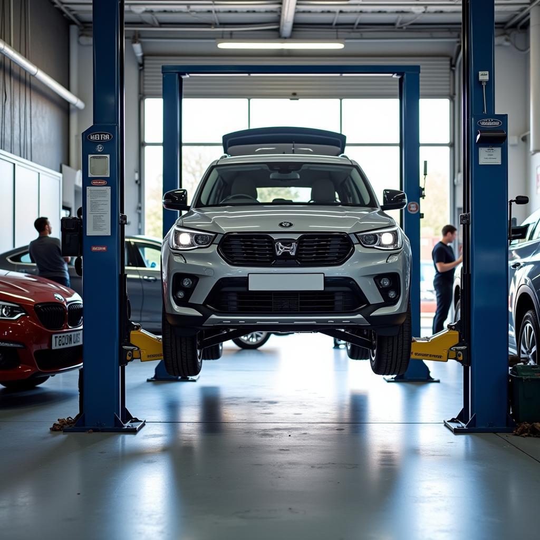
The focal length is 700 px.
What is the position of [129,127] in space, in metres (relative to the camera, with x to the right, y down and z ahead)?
(-3.22, -3.26, 16.09)

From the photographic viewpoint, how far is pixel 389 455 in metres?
4.00

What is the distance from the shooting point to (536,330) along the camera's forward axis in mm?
5473

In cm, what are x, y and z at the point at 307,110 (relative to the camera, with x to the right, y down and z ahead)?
(87, -367, 1619)

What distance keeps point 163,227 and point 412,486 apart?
4.03 metres

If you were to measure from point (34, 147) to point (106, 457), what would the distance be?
10.5m

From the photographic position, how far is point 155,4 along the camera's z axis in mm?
14297

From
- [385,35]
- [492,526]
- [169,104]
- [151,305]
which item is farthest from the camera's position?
[385,35]

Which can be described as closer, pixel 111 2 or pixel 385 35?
pixel 111 2

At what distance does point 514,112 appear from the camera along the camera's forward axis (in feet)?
51.6

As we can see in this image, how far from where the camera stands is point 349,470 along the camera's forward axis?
12.1ft

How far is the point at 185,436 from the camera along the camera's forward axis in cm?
450

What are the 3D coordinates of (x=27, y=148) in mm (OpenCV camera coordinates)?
(-4454, -2220, 12898)

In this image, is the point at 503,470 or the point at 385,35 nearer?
the point at 503,470

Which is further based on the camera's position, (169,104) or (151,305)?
(151,305)

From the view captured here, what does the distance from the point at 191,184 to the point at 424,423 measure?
481 inches

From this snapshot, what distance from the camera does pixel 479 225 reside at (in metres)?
4.71

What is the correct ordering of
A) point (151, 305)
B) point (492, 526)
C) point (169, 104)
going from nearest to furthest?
point (492, 526) → point (169, 104) → point (151, 305)

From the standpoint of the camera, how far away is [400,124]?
7223 mm

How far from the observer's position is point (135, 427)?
4641 mm

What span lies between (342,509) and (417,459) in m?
1.03

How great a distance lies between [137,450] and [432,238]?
13.5 m

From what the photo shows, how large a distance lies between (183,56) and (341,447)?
1349 cm
